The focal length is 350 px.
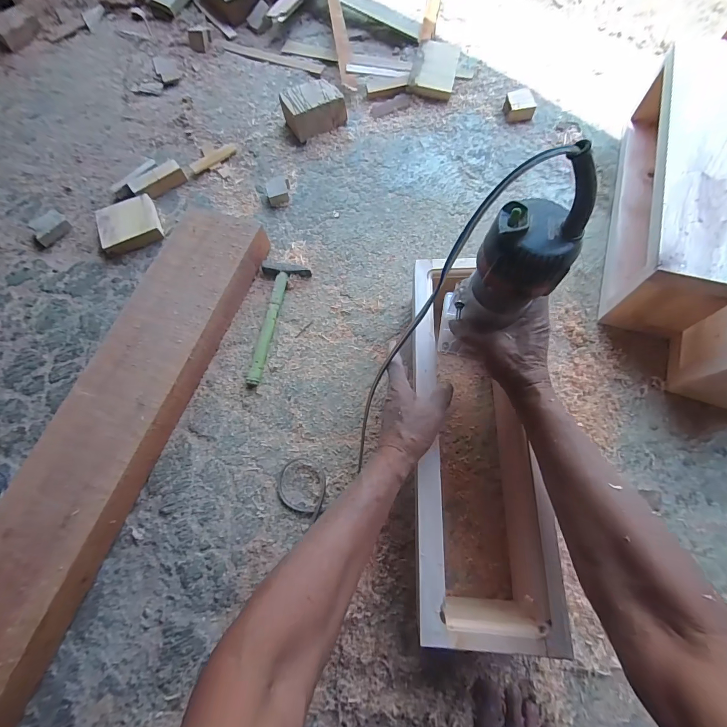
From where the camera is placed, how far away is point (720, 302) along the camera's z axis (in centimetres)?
47.2

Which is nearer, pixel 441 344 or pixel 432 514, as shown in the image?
pixel 432 514

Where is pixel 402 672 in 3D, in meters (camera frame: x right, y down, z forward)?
(0.049, 0.388, 0.442)

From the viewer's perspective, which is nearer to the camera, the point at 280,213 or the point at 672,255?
the point at 672,255

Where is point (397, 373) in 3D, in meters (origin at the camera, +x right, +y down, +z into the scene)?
(0.045, 0.013, 0.456)

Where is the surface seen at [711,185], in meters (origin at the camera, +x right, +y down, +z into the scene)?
(0.479, -0.245, 0.486)

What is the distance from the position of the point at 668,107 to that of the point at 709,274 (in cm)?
30.5

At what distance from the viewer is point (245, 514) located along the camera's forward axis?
52.5 centimetres

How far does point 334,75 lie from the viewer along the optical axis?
0.873 m

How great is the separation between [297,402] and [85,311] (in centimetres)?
45.7

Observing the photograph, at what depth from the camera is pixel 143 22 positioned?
976 mm

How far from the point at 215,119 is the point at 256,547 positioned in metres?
0.936

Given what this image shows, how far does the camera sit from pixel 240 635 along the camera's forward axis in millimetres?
251

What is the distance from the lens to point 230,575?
50.0cm

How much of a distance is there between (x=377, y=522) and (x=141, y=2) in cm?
148.1

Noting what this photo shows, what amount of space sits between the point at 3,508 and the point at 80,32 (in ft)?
4.110

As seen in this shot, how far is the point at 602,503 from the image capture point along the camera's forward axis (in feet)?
1.003

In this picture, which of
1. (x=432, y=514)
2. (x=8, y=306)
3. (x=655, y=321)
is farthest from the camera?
(x=8, y=306)

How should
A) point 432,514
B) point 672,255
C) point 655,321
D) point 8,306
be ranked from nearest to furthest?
point 432,514 < point 672,255 < point 655,321 < point 8,306

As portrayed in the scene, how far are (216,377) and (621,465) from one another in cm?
64.6

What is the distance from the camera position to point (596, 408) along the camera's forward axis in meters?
0.537

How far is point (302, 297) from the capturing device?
0.652 meters

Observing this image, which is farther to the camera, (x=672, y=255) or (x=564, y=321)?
(x=564, y=321)
